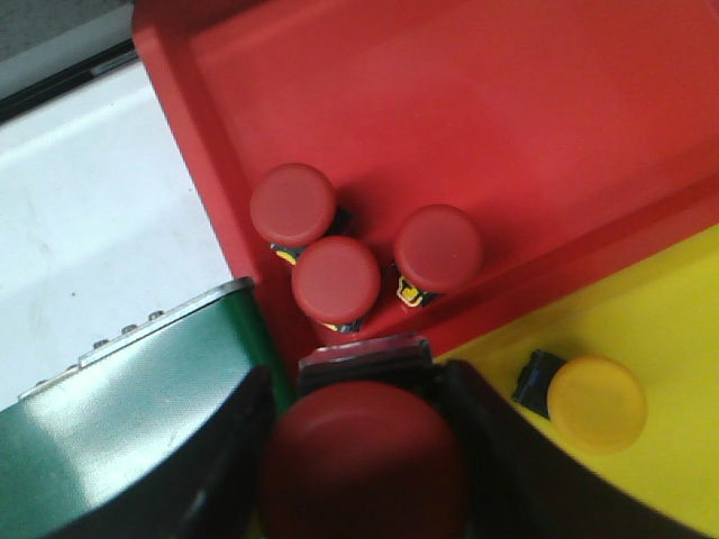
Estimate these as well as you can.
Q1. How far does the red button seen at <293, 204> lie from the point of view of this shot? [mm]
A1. 242 mm

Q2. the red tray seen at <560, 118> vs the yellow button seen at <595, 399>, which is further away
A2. the red tray

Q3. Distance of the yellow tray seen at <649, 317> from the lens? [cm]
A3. 29.9 cm

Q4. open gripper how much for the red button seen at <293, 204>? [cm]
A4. 3.8 cm

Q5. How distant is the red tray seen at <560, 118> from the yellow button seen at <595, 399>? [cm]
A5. 16.6 cm

